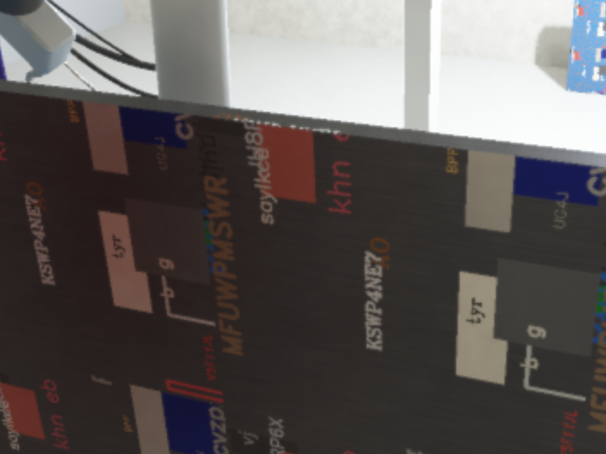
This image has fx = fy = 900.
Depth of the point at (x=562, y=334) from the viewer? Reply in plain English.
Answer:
Somewhere near 505 millimetres.
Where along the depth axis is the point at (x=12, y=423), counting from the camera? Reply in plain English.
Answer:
That's 751 millimetres.
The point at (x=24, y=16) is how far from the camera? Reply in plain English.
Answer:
Its depth is about 976 millimetres.
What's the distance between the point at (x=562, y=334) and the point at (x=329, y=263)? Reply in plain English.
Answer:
Roughly 146 millimetres.
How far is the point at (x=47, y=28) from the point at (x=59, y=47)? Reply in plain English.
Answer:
Somewhere around 22 millimetres.
